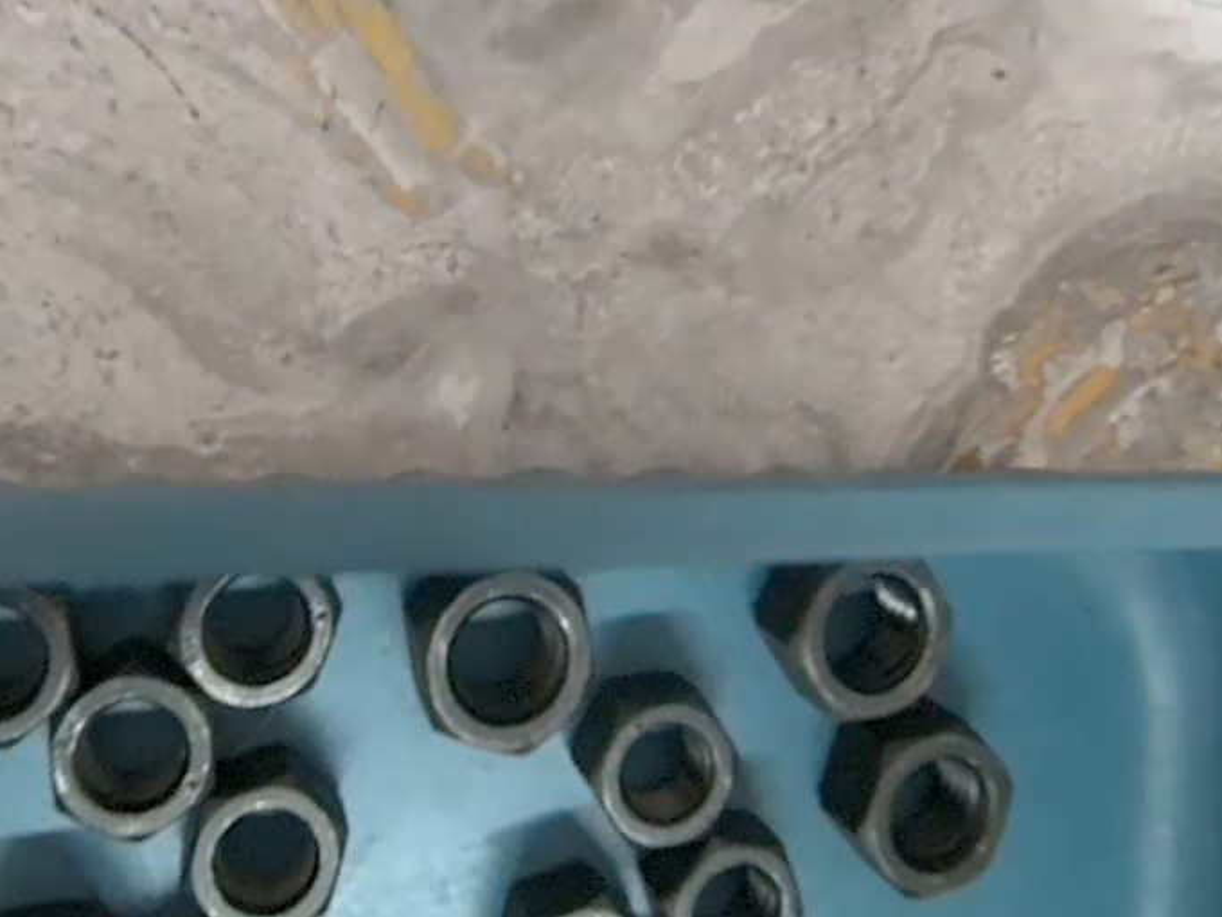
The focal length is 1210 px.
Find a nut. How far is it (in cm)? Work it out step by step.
Location: (917, 783)
Edges: (857, 727), (986, 867)
Size in pixels = sqrt((986 - 857)^2 + (867 - 727)^2) = 190 px
Actual size ≈ 2.4 cm
Distance from the camera = focal length * actual size / size in pixels = 1210 * 2.4 / 190 = 15.3 cm
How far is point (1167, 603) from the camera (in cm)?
16.6
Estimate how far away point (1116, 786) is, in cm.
17.1
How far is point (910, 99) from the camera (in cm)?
15.9
